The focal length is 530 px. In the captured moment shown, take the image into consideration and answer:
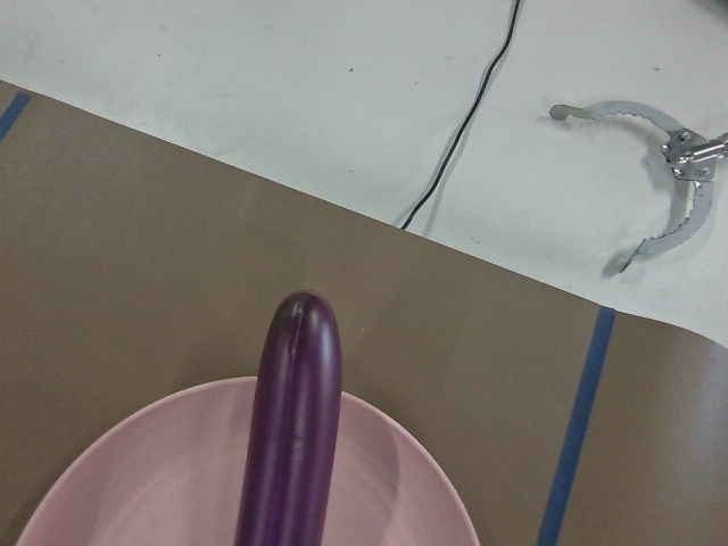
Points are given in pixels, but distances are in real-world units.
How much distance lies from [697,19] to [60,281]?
23.94 inches

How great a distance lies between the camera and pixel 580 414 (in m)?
0.303

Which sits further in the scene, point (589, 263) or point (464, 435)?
point (589, 263)

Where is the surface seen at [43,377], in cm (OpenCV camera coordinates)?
(-18.1, 5.7, 29.7)

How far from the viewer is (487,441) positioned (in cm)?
29.7

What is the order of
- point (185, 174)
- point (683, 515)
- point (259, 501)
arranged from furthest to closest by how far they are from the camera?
point (185, 174) > point (683, 515) > point (259, 501)

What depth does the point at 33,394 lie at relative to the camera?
11.58 inches

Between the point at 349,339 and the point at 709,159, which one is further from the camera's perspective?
the point at 709,159

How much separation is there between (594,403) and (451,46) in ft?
1.163

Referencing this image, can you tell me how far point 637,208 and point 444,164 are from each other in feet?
0.559

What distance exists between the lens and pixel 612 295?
43.1 cm

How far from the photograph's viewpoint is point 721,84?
0.497 m

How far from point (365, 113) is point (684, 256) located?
29.9 centimetres

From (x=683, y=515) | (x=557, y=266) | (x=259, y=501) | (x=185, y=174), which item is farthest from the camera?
(x=557, y=266)

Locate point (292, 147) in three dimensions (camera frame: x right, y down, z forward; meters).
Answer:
(-0.062, -0.112, 0.461)

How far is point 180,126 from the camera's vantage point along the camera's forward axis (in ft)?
1.517

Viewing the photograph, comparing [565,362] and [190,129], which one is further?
[190,129]

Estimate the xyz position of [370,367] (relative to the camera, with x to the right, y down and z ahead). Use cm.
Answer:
(0.3, 5.3, 30.7)

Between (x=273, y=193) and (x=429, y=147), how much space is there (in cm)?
18.4

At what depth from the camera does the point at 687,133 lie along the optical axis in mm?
465

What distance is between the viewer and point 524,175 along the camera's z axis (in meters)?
0.462

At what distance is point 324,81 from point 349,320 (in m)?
0.267

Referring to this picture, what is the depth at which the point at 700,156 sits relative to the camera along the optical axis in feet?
1.499
